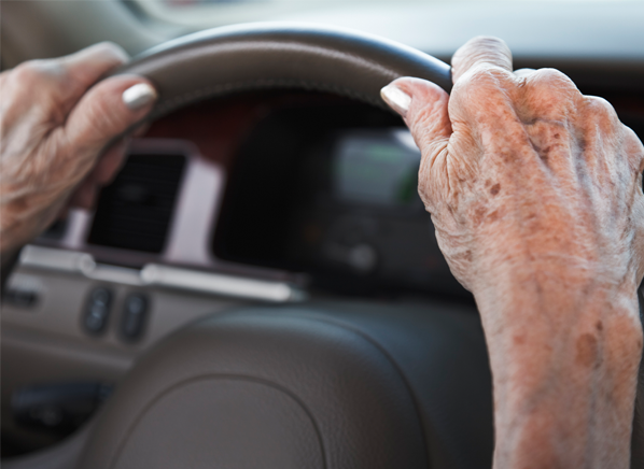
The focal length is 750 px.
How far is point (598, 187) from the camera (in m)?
0.302
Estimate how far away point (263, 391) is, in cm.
38.3
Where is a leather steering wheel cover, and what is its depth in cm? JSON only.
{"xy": [281, 65], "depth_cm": 38.5}
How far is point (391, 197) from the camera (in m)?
0.752
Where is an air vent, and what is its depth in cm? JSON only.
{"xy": [139, 203], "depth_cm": 70.0}
